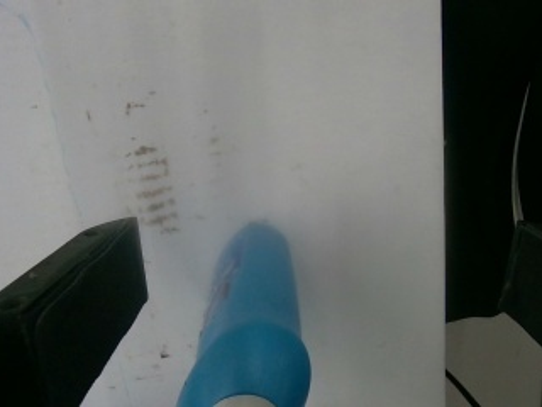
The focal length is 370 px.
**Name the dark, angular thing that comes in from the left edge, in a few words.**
A gripper finger

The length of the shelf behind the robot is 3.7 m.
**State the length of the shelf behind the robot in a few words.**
3.7 m

**What's the distance from my viewpoint to the bottle at pixel column 253, row 323? Answer in a sentence.**
The bottle at pixel column 253, row 323 appears at a camera distance of 16.1 cm.

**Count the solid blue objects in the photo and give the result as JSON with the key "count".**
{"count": 1}

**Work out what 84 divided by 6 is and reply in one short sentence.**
84 divided by 6 is 14.

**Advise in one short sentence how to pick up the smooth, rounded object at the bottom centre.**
Close the fingers gently on both of its sides so it doesn't slip or get squashed.

